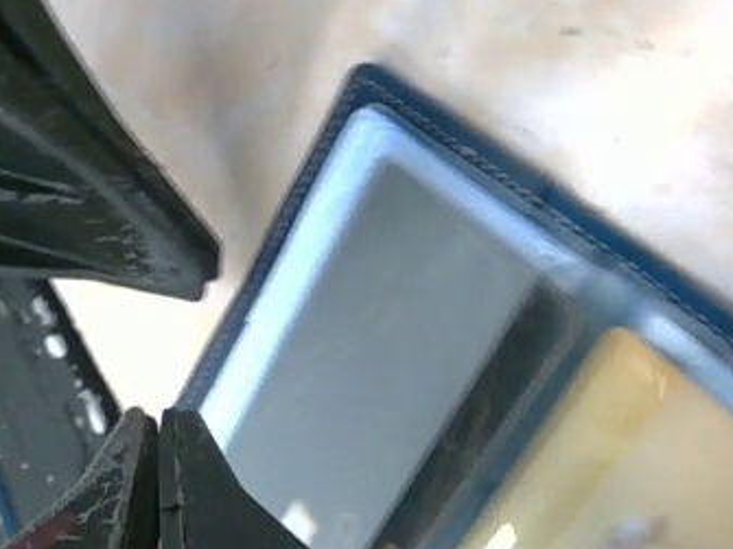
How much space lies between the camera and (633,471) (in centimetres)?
15.3

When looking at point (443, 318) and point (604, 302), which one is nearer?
point (604, 302)

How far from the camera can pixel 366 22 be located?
0.708 feet

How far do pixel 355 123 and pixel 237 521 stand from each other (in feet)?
0.41

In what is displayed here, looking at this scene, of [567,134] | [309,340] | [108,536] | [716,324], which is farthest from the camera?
[309,340]

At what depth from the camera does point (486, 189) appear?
17.8 cm

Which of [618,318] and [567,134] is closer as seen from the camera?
[618,318]

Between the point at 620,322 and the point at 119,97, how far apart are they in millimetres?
182

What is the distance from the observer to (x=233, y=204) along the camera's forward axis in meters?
0.24

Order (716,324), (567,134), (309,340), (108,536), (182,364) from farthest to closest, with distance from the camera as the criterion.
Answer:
(182,364)
(309,340)
(567,134)
(716,324)
(108,536)

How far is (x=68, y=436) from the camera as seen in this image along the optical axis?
28.4cm

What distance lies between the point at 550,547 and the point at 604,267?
4.6 centimetres

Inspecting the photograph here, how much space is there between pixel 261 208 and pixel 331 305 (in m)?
0.04

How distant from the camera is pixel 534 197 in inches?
6.89

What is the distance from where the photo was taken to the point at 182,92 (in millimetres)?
261

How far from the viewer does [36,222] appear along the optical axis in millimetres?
215

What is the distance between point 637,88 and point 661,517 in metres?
0.07

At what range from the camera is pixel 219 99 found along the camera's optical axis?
25.0 cm

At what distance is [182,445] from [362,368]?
0.253 feet

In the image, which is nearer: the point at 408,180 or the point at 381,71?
the point at 408,180

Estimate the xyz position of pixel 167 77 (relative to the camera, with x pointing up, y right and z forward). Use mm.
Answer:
(57, -57, 268)

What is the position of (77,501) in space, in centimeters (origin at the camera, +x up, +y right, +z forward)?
(-2.5, -3.1, 9.8)

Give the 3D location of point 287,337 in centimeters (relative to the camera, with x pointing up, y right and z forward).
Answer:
(-1.4, -1.8, 21.0)
